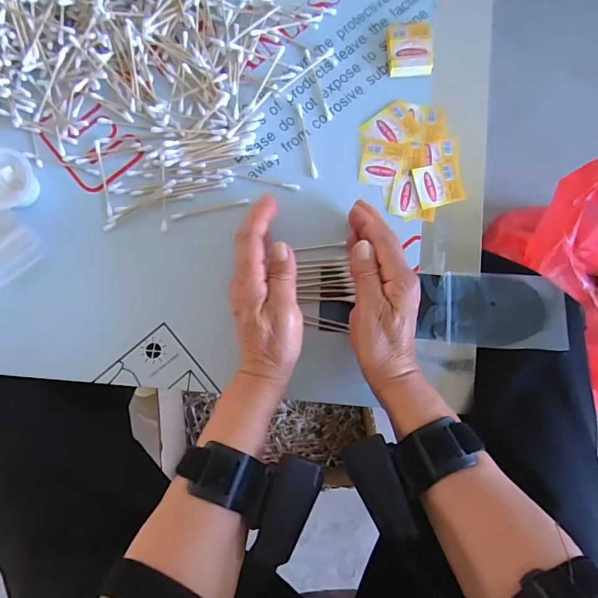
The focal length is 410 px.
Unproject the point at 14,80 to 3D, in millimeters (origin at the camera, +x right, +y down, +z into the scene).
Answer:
(-263, -202, 382)

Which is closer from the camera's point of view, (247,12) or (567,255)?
(247,12)

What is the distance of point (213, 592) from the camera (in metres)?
0.249

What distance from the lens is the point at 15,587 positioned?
33.0 centimetres

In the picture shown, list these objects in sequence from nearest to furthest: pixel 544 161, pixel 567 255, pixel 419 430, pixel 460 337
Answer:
pixel 419 430
pixel 460 337
pixel 567 255
pixel 544 161

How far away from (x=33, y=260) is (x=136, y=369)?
5.58 inches

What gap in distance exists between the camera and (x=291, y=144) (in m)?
0.396

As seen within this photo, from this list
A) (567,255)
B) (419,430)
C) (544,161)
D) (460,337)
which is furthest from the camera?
(544,161)

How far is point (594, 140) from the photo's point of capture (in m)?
1.112

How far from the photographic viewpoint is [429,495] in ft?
0.928

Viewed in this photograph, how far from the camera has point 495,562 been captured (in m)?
0.247

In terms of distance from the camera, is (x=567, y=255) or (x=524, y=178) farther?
(x=524, y=178)

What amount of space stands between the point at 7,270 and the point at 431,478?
40.2cm

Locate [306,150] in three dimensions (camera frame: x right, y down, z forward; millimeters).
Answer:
(7, -142, 395)

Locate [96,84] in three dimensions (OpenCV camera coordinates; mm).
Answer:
(-190, -201, 388)

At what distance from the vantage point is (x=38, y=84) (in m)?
0.388

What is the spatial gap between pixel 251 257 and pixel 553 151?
4.120 ft

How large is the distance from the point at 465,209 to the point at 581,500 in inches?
10.25

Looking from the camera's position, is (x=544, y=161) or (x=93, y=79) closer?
(x=93, y=79)

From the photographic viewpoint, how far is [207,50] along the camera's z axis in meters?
0.396

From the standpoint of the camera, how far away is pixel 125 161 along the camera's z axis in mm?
391

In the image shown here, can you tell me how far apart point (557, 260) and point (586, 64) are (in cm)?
82.6
